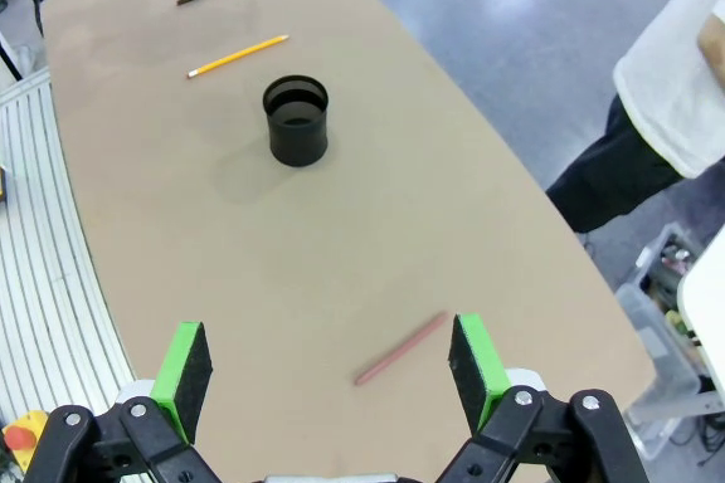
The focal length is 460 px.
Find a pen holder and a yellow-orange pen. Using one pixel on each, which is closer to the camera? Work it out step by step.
Pen holder: at (295, 99), depth ~ 61.1 cm
Yellow-orange pen: at (281, 38), depth ~ 73.3 cm
Compare the depths: 61.1 < 73.3
Closer to the camera: pen holder
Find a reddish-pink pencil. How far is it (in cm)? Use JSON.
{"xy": [427, 330], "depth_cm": 52.7}
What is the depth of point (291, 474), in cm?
45.6
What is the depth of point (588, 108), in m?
1.871
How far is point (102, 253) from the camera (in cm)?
57.3
